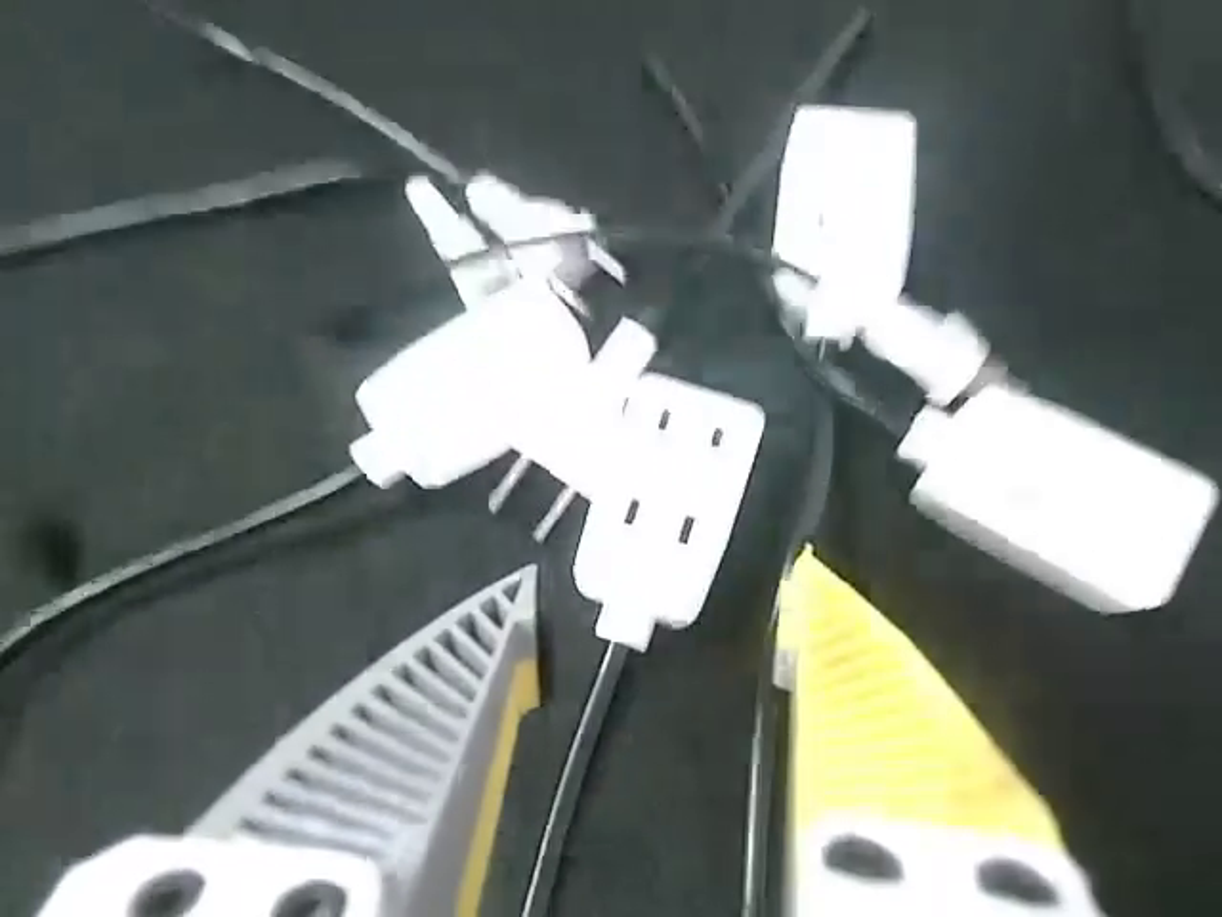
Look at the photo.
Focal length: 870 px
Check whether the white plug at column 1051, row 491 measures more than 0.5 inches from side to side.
yes

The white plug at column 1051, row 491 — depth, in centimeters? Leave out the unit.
17

